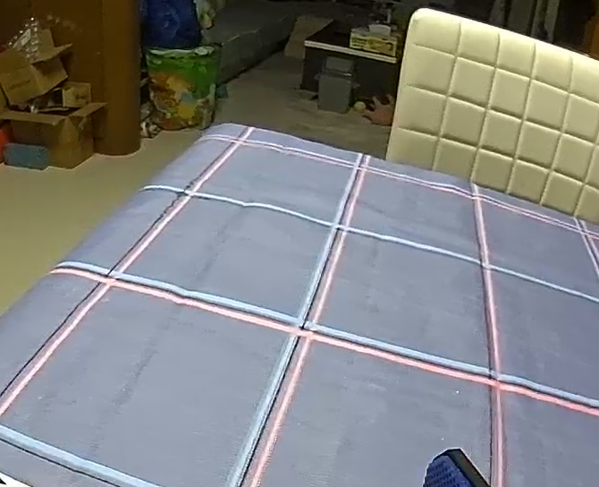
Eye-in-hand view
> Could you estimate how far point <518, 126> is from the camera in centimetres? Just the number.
80.0
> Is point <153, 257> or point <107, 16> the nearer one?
point <153, 257>
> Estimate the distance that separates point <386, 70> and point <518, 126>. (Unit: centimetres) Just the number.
275.7
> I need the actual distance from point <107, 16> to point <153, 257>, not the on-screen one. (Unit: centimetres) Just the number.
206.0
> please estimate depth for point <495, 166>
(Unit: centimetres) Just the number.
82.7
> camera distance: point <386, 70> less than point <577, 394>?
no
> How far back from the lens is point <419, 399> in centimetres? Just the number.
36.2
